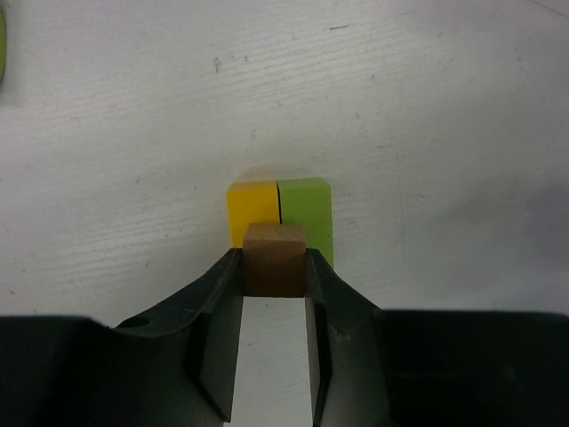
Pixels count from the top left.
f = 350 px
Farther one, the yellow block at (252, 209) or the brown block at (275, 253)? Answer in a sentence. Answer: The yellow block is the more distant one.
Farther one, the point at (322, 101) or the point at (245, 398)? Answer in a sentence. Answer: The point at (245, 398) is the more distant one.
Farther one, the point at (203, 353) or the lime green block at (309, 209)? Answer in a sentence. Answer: The lime green block at (309, 209) is the more distant one.
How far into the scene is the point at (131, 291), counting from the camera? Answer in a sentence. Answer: The depth is 19.7 cm.
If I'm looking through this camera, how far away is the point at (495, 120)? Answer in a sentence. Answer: Its depth is about 18.6 cm.
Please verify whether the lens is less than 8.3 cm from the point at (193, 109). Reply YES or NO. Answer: NO
